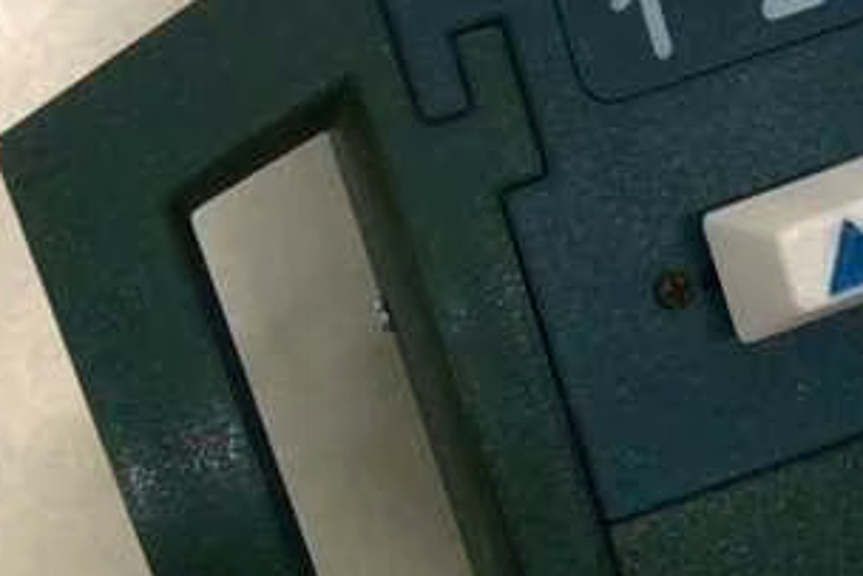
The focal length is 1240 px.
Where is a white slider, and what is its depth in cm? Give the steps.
Position in the image: (816, 248)
Opposite edges: (794, 182), (839, 308)
Apparent size = √((839 - 794)² + (308 - 182)²) = 134 px
True size ≈ 1.4 cm
Depth = focal length · true size / apparent size = 1240 · 1.4 / 134 = 13.0 cm
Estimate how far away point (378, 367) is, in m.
0.22
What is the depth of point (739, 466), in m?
0.13
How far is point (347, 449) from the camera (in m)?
0.22
